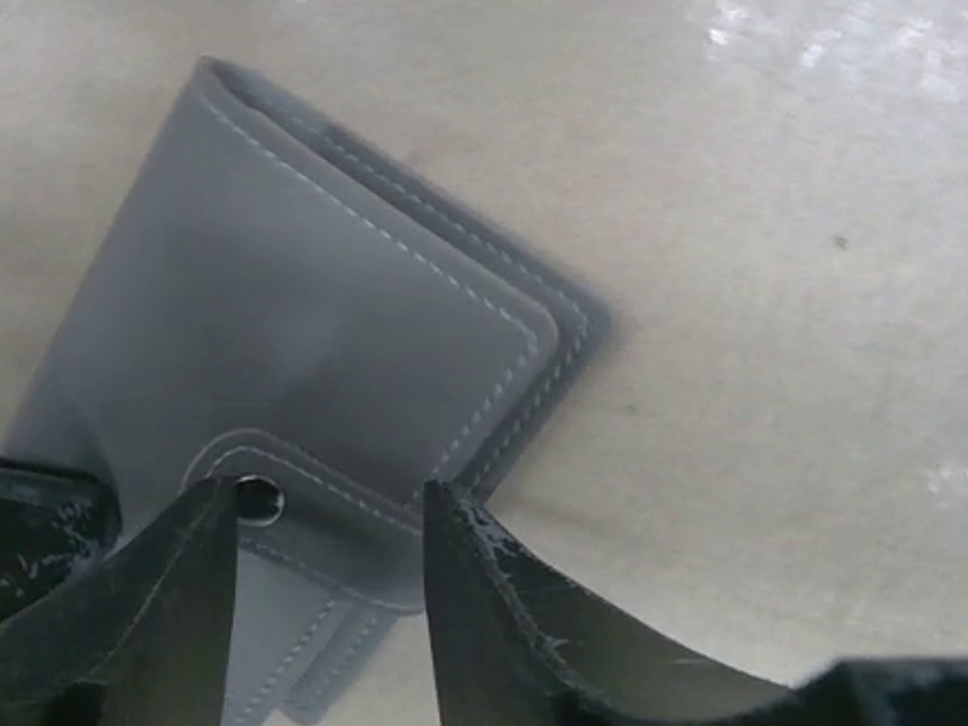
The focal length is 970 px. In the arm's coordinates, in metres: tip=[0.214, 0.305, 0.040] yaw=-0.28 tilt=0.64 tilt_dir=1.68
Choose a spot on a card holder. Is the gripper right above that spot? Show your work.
Card holder: pixel (320, 343)
Spot straight below the gripper: (363, 468)
Error right in the image ~ -0.007 m
Error up in the image ~ 0.022 m
Image right, in the arm's axes = (cos(yaw), sin(yaw)) = (cos(-0.28), sin(-0.28)) = (0.961, -0.276)
Image up, in the arm's axes = (-sin(yaw), cos(yaw)) = (0.276, 0.961)
Move = error right * image right + error up * image up = -0.007 * (0.961, -0.276) + 0.022 * (0.276, 0.961) = (-0.001, 0.023) m
New position = tip + move = (0.214, 0.305) + (-0.001, 0.023) = (0.213, 0.328) m
Distance to move = sqrt((-0.001)**2 + 0.023**2) = 0.023 m
Lined up (within 0.02 m)? 0.023 >= 0.02, so no
